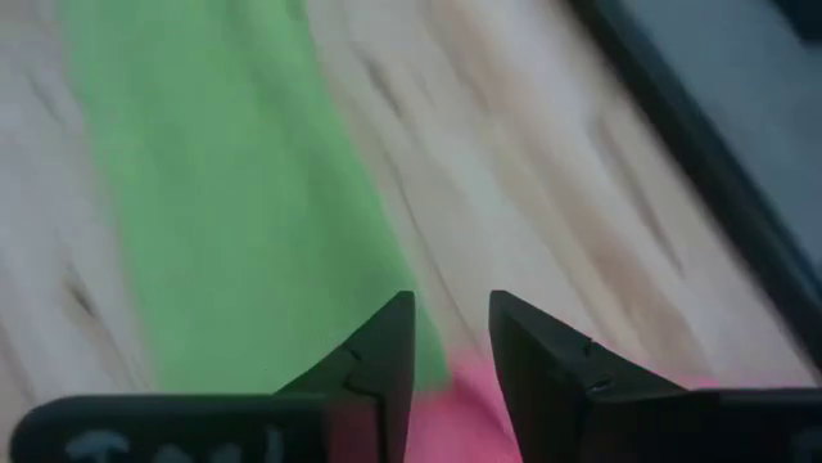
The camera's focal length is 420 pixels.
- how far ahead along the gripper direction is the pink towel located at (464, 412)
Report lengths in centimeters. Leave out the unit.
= 3.5
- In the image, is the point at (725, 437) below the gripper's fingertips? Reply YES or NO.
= YES.
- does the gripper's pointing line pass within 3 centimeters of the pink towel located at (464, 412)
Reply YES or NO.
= NO.
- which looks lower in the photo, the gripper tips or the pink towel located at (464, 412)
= The pink towel located at (464, 412).
